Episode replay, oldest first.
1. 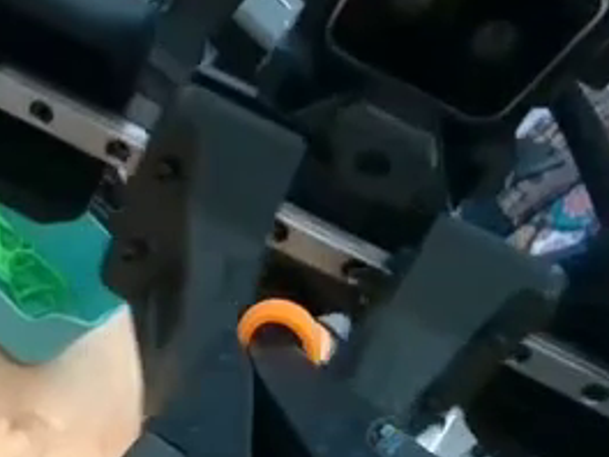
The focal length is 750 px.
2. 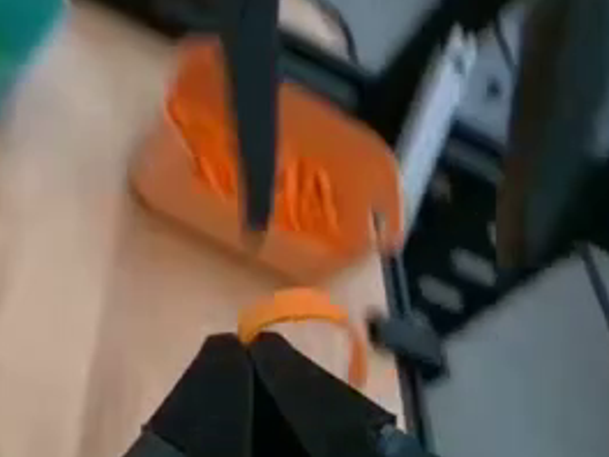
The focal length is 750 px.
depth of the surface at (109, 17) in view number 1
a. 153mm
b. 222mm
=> a.
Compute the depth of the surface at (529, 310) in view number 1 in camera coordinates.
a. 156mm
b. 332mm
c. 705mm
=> a.
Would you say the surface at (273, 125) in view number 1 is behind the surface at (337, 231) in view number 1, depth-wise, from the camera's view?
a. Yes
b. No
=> b.
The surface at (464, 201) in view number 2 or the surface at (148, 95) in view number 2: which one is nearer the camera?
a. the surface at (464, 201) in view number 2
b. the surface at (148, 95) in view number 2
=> b.
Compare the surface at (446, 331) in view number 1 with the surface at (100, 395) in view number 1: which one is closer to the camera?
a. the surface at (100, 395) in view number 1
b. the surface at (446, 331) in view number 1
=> b.
